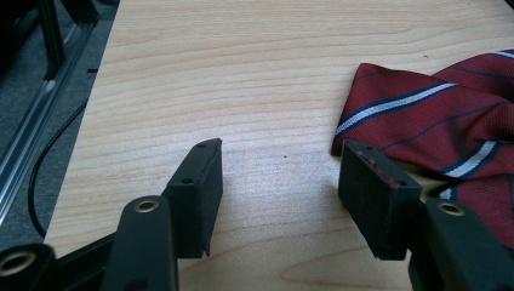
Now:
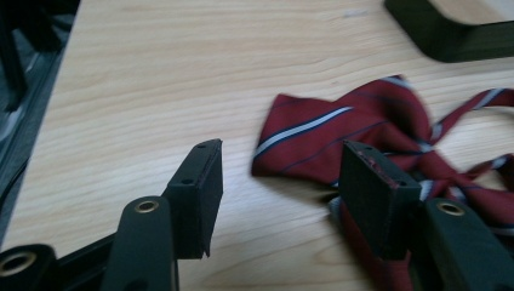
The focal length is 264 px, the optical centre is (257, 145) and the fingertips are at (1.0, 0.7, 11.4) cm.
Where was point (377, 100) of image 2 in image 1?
[490, 77]
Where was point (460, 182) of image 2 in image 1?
out of view
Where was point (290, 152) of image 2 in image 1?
[384, 130]
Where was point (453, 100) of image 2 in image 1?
out of view
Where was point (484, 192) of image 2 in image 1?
out of view
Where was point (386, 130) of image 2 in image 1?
[505, 113]
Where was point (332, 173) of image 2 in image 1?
[445, 159]
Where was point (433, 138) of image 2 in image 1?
out of view
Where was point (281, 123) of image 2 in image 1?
[369, 97]
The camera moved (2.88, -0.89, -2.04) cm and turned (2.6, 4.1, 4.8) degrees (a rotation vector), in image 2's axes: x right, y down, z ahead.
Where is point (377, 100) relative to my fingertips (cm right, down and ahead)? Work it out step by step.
Same point in image 1: (490, 77)
Lens distortion: small
Corrected for the turn = (490, 77) rotated by (-2.6, -4.1, -4.8) degrees = (451, 76)
Disparity in x = 451 − 377 = 74 px
Pixels from centre = 451 − 257 = 194 px
Depth = (focal length × move right − pixels from centre × move ahead) ÷ disparity = (264 × 2.88 − 194 × (-2.04)) ÷ 74 = (760.32 − (-395.76)) ÷ 74 = 1156.08 ÷ 74 = 15.6 cm
Right of the camera = (x − centre x) × depth ÷ focal length = (377 − 257) × 15.6 ÷ 264 = 7.1 cm
Down from the camera = (y − centre y) × depth ÷ focal length = (100 − 145) × 15.6 ÷ 264 = -2.7 cm
From the fingertips = (right, down, depth) − fingertips = (7.1, -2.7, 15.6) − (1.0, 0.7, 11.4) = (6.1, -3.4, 4.2) cm
Between the fingers? no
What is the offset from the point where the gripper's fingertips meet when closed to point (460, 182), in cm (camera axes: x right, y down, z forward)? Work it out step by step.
Same point in image 1: out of view, so can't triangulate
Depth by eye ≈ 12.3 cm
Right of the camera = (x − centre x) × depth ÷ focal length = (460 − 257) × 12.3 ÷ 264 = 9.5 cm
Down from the camera = (y − centre y) × depth ÷ focal length = (182 − 145) × 12.3 ÷ 264 = 1.7 cm
From the fingertips = (right, down, depth) − fingertips = (9.5, 1.7, 12.3) − (1.0, 0.7, 11.4) = (8.5, 1.0, 0.9) cm
Between the fingers? no
